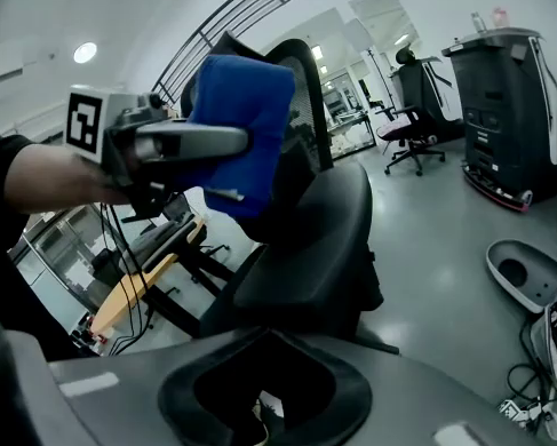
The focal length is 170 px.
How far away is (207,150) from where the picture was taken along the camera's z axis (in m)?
0.138

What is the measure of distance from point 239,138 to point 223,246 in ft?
8.048

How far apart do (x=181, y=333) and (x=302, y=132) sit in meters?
1.911

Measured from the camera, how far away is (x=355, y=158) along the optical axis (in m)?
2.775

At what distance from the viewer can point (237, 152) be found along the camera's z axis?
0.492 ft

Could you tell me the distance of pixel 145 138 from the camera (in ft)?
0.389

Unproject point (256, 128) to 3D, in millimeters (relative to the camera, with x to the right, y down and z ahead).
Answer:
(-19, -85, 145)

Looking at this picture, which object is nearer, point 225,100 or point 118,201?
point 225,100

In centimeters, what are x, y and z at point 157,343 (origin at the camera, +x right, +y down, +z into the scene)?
(-135.7, 132.0, 139.7)

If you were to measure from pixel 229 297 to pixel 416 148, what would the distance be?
7.486 ft

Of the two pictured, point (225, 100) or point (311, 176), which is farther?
point (311, 176)

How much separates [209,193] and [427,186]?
176.6cm

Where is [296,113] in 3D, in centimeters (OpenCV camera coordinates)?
(4.5, -26.4, 38.4)

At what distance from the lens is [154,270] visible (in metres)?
0.603

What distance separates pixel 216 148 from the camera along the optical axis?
14.0 centimetres

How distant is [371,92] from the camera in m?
3.660

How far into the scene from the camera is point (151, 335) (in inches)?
61.86

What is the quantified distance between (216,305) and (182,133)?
0.601 metres

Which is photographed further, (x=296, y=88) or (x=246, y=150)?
(x=296, y=88)

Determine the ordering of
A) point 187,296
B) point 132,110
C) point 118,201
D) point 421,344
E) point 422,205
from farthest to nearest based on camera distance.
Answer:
point 187,296
point 422,205
point 421,344
point 118,201
point 132,110

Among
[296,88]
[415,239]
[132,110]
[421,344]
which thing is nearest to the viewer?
[132,110]

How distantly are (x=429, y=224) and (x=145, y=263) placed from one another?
155.2 centimetres

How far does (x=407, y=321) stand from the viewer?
24.82 inches
